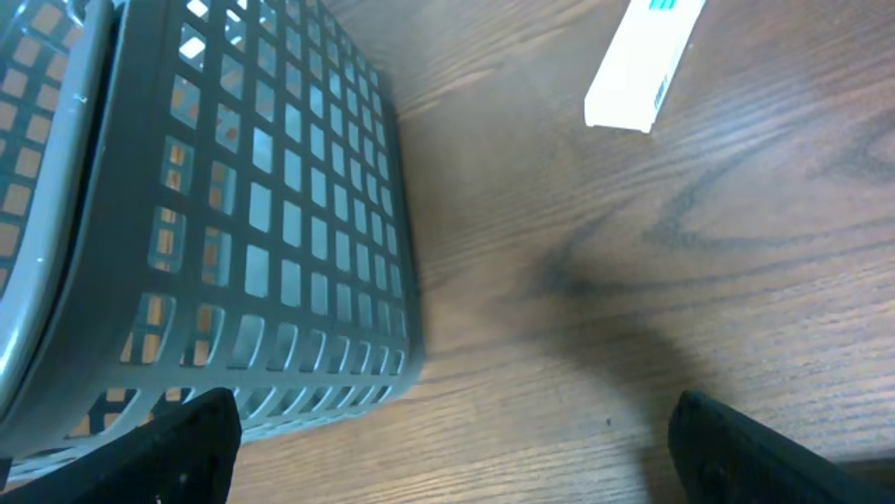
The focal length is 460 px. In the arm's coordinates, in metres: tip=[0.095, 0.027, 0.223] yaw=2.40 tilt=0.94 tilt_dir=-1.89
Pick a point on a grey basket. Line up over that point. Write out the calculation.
Grey basket: pixel (206, 265)
Spot straight below the gripper: (628, 423)
Offset right in the picture ≈ -0.126 m
Offset up in the picture ≈ 0.059 m
Picture right, in the arm's axes = (cos(yaw), sin(yaw)) = (cos(2.40), sin(2.40)) = (-0.737, 0.675)
Picture up, in the arm's axes = (-sin(yaw), cos(yaw)) = (-0.675, -0.737)
Move = offset right × picture right + offset up × picture up = -0.126 × (-0.737, 0.675) + 0.059 × (-0.675, -0.737) = (0.053, -0.129) m
Target = tip + move = (0.095, 0.027) + (0.053, -0.129) = (0.148, -0.102) m
Length of the move = √(0.053² + (-0.129)²) = 0.139 m
Lined up already (within 0.02 m)? 0.139 ≥ 0.02, so no
